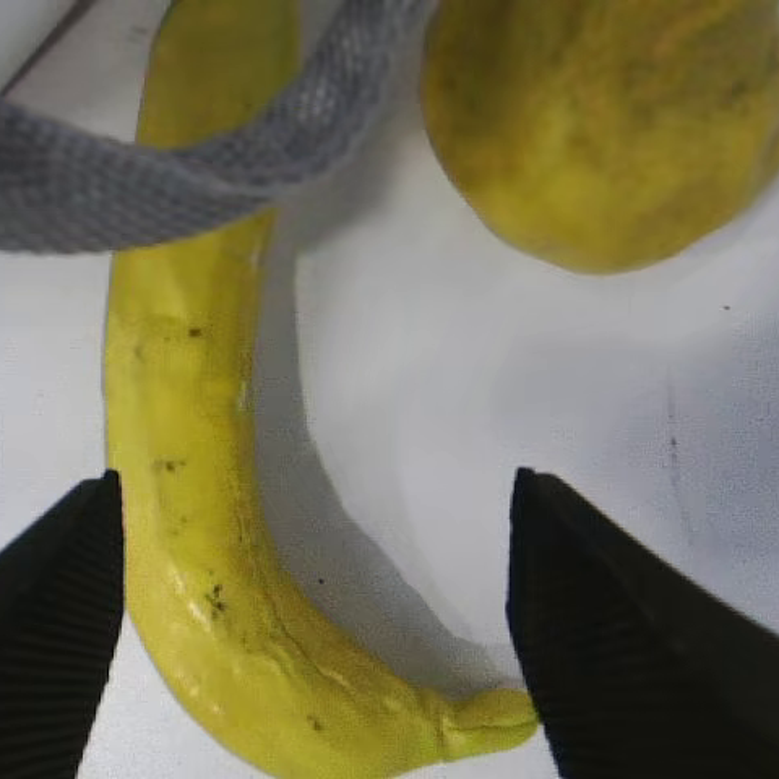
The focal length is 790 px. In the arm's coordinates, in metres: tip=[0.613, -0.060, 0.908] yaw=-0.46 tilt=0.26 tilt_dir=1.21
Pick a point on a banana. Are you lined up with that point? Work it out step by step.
Banana: at (195, 471)
Spot straight below the gripper: (315, 395)
Offset right in the image ≈ -0.027 m
Offset up in the image ≈ -0.010 m
Image right, in the arm's axes = (cos(yaw), sin(yaw)) = (cos(-0.46), sin(-0.46)) = (0.896, -0.444)
Image up, in the arm's axes = (-sin(yaw), cos(yaw)) = (0.444, 0.896)
Move = offset right · image right + offset up · image up = -0.027 · (0.896, -0.444) + (-0.010) · (0.444, 0.896) = (-0.029, 0.003) m
Goal = tip + move = (0.613, -0.060) + (-0.029, 0.003) = (0.584, -0.057) m
Length of the move = √((-0.029)² + 0.003²) = 0.029 m
Lined up (within 0.02 m)? 0.029 ≥ 0.02, so no
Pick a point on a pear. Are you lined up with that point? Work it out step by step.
Pear: at (609, 132)
Spot straight below the gripper: (315, 395)
Offset right in the image ≈ 0.054 m
Offset up in the image ≈ 0.062 m
Image right, in the arm's axes = (cos(yaw), sin(yaw)) = (cos(-0.46), sin(-0.46)) = (0.896, -0.444)
Image up, in the arm's axes = (-sin(yaw), cos(yaw)) = (0.444, 0.896)
Move = offset right · image right + offset up · image up = 0.054 · (0.896, -0.444) + 0.062 · (0.444, 0.896) = (0.076, 0.032) m
Goal = tip + move = (0.613, -0.060) + (0.076, 0.032) = (0.689, -0.028) m
Length of the move = √(0.076² + 0.032²) = 0.082 m
Lined up (within 0.02 m)? 0.082 ≥ 0.02, so no
